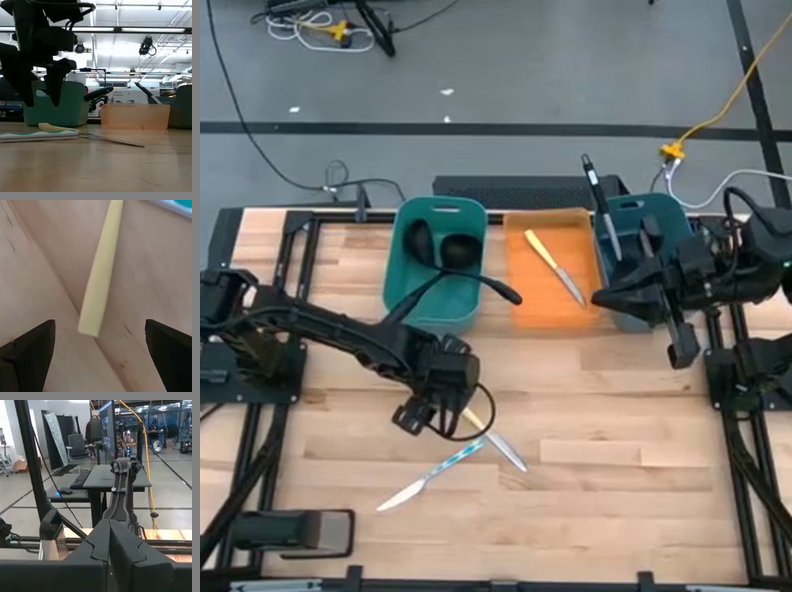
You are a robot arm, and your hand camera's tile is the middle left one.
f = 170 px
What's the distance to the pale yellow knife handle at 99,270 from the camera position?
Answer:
about 14.8 cm
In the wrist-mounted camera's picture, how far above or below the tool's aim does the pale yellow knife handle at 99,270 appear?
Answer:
2.7 cm up
